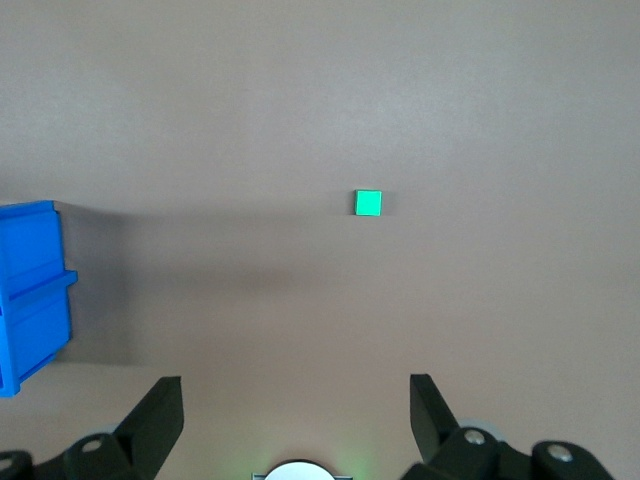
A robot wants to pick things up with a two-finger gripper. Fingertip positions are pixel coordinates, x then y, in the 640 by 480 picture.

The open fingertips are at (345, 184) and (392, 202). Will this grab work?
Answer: Yes

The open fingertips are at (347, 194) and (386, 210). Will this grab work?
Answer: Yes

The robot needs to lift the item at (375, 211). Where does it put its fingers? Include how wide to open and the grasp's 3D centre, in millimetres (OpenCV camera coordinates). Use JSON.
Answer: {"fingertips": [[349, 201], [384, 201]], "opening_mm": 54, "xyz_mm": [68, -61, 593]}

